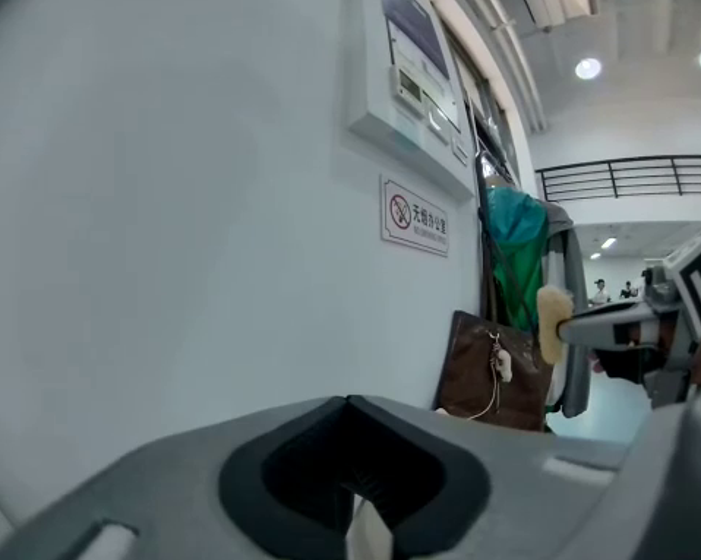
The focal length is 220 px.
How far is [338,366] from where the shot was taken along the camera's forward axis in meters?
0.294

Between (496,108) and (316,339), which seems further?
(496,108)

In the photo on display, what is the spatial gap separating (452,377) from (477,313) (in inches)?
7.75

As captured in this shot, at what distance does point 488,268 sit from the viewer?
0.563 meters

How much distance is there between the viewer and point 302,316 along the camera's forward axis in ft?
0.853

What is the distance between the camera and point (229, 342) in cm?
20.1

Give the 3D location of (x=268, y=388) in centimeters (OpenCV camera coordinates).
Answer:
(-9.4, 12.3, 22.6)

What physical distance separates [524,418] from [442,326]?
0.330 metres

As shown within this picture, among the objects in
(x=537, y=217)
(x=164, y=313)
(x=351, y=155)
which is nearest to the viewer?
(x=164, y=313)

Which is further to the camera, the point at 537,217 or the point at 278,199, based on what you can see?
the point at 537,217

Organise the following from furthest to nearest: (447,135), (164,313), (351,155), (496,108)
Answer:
(496,108)
(447,135)
(351,155)
(164,313)

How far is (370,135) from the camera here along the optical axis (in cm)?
33.8

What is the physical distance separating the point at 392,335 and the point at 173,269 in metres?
0.329

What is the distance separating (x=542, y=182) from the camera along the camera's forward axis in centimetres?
359.6

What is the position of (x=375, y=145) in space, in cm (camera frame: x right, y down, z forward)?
(4.4, -23.9, 36.0)

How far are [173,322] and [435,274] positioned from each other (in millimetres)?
468

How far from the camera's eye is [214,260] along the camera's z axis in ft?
0.640

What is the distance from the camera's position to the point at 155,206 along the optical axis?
157mm

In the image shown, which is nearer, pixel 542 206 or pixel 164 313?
pixel 164 313

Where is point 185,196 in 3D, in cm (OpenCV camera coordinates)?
(-15.6, -8.1, 17.5)

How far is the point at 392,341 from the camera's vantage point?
37.3 centimetres

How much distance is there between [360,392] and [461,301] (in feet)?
1.260

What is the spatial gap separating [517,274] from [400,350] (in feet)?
1.754
